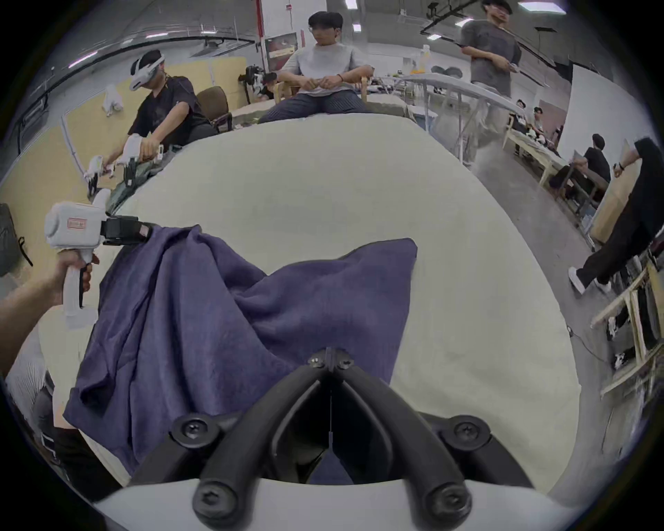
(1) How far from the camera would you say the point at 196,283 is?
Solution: Roughly 0.162 meters.
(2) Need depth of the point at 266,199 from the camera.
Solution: That's 0.296 meters.
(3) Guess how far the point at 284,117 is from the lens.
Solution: Maybe 0.829 meters.
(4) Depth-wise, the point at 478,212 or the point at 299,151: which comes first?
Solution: The point at 478,212 is nearer the lens.
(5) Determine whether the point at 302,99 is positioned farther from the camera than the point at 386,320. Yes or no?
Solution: Yes.
